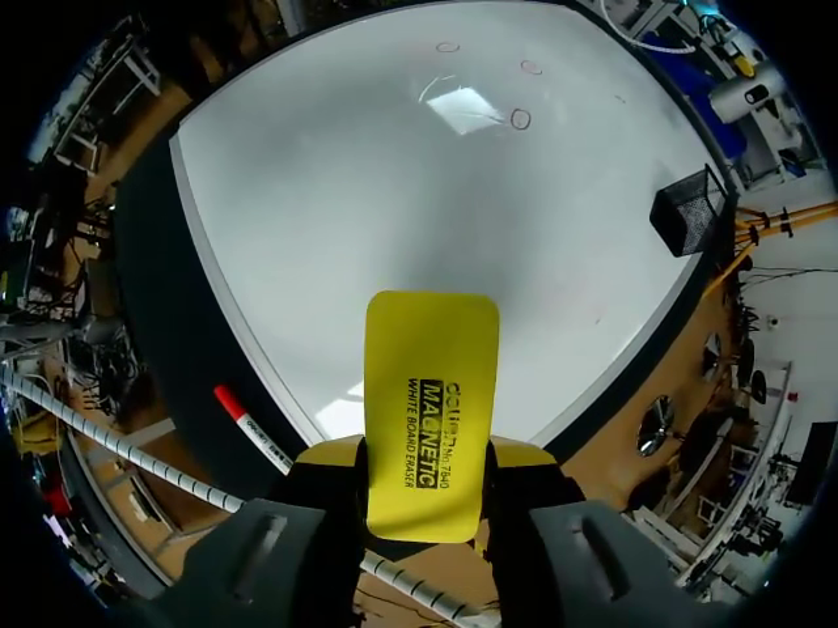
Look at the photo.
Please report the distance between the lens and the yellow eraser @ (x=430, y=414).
3.6 in.
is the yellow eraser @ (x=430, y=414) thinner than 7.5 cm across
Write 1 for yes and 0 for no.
1
